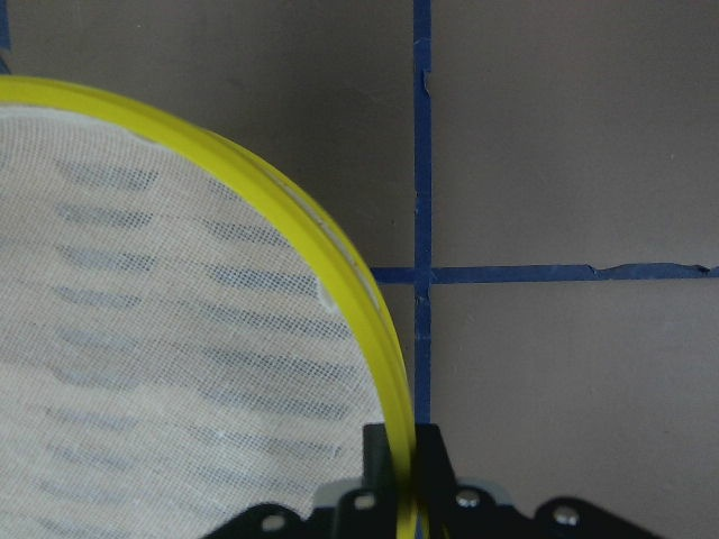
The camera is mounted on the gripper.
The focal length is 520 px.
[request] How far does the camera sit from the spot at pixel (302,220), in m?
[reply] 0.132 meters
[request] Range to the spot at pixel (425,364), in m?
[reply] 0.328 meters
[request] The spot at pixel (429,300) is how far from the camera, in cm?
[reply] 32.1 centimeters
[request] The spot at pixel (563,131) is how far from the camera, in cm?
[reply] 30.7 centimeters
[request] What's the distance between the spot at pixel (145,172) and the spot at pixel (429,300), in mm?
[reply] 199 millimeters
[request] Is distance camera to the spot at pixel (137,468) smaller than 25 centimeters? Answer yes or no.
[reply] yes
